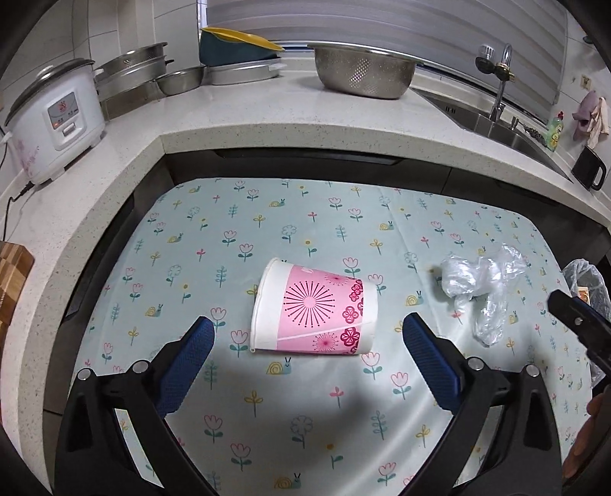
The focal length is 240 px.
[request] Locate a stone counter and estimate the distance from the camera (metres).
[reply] (229, 115), 0.330 m
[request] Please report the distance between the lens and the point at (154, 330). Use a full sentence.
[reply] Along the camera's viewing axis, the point at (154, 330) is 0.180 m out.
